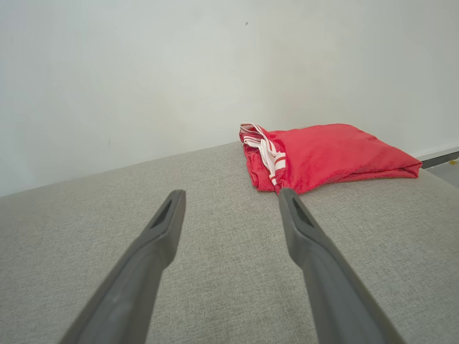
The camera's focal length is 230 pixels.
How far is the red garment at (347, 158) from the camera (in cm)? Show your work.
Physical span ≈ 21.6 cm
Endpoints: (246, 158), (416, 159)
Apparent span = sqrt((416 - 246)^2 + (159 - 158)^2) = 170 px
Distance = focal length * physical span / apparent span = 230 * 21.6 / 170 = 29.2 cm
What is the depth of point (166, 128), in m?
0.580
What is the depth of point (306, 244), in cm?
8.0
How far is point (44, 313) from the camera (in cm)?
18.3
